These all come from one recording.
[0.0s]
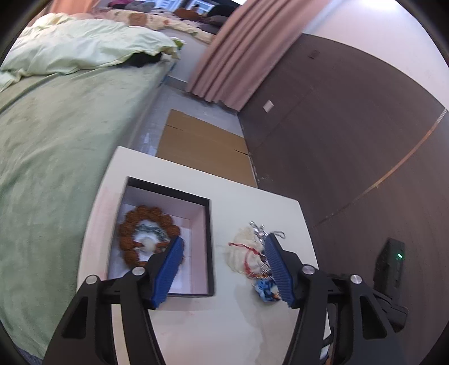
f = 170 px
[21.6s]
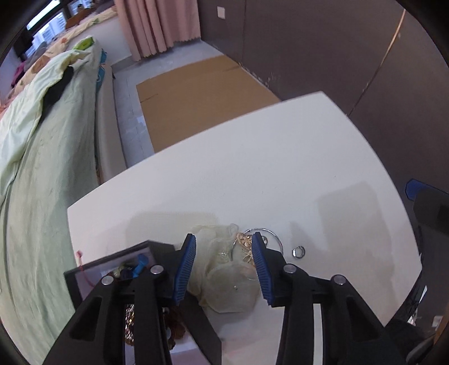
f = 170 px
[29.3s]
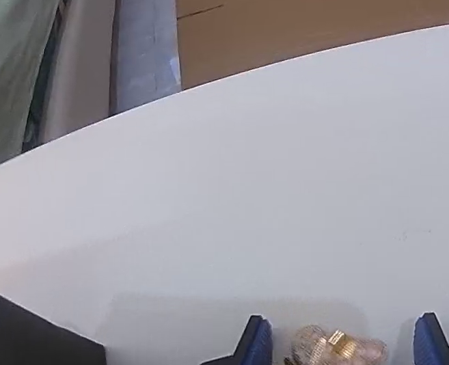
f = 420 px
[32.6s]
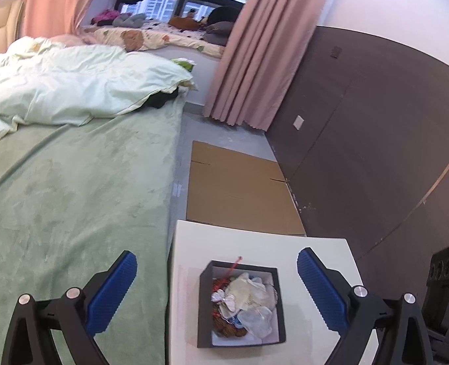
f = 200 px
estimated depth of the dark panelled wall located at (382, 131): 0.706 metres.
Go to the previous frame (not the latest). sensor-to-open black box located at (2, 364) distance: 0.084 metres.
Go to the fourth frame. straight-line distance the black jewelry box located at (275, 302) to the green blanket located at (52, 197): 0.421 metres.
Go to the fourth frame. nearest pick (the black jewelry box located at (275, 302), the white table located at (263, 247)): The black jewelry box.
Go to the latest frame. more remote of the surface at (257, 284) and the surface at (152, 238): The surface at (152, 238).
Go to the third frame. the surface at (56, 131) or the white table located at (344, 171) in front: The white table located at (344, 171).
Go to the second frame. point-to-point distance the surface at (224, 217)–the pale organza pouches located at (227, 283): 0.065 metres.
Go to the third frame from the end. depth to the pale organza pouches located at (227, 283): 0.145 metres.
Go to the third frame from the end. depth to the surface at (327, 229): 0.160 metres.
